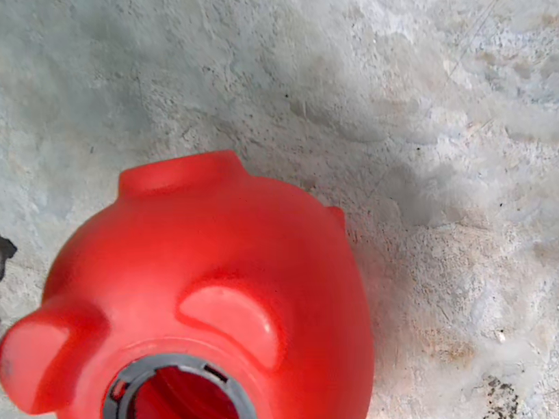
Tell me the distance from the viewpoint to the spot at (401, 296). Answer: I'd estimate 21.0 centimeters.
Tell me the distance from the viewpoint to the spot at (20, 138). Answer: I'd estimate 28.3 centimeters.
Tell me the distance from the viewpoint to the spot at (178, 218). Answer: I'd estimate 13.9 centimeters.
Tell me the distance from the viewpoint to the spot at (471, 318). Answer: I'd estimate 19.8 centimeters.
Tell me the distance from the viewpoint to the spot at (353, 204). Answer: I'd estimate 22.2 centimeters.
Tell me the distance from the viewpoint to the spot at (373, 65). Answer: I'd estimate 22.5 centimeters.
